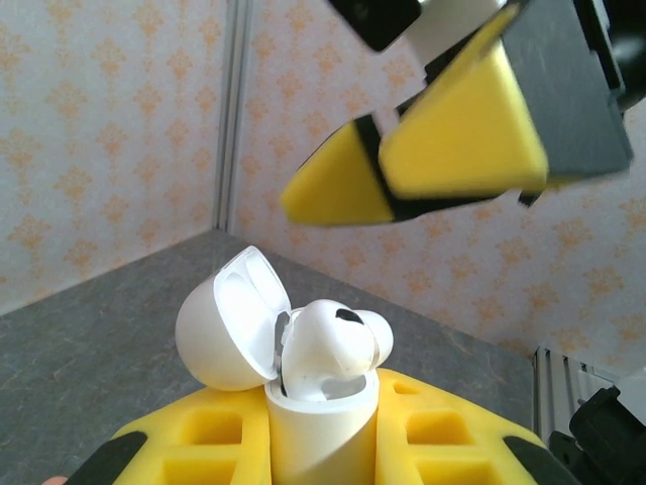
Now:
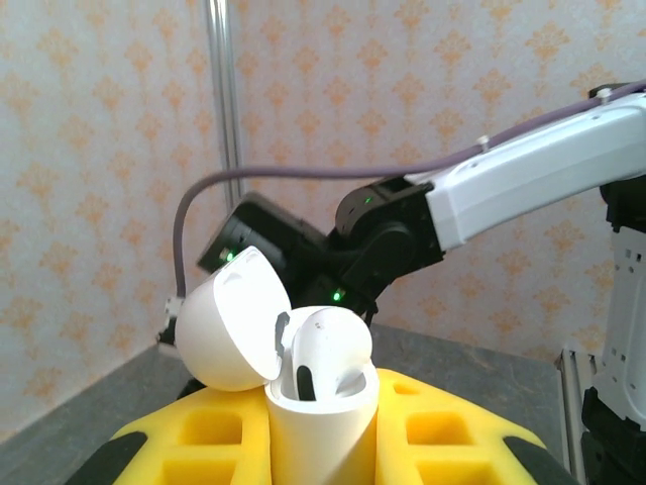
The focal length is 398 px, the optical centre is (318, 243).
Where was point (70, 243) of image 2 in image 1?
[34, 134]
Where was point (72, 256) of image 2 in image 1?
[35, 150]
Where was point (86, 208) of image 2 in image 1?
[59, 97]
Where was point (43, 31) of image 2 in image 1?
out of view
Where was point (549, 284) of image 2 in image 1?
[543, 280]
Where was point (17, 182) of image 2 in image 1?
out of view
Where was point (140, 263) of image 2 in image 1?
[114, 176]
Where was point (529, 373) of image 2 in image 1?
[505, 364]
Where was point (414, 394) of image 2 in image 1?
on the gripper
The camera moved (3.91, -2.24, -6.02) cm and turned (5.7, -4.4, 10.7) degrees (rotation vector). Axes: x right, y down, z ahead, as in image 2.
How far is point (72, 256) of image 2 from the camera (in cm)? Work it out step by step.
In image 1: (35, 150)
Lens distortion: small
Corrected for the turn = (35, 150) rotated by (-5.7, 4.4, -10.7) degrees = (74, 242)
Parallax in y = 242 − 256 = -14 px
Pixels from centre = 242 − 243 = -1 px
Depth = (focal length × move down − pixels from centre × move ahead) ÷ parallax = (398 × (-2.24) − (-1) × (-6.02)) ÷ (-14) = (-891.52 − 6.02) ÷ (-14) = -897.54 ÷ (-14) = 64.1 cm
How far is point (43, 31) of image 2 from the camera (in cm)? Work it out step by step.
In image 1: out of view, so can't triangulate
Estimated depth ≈ 56.4 cm
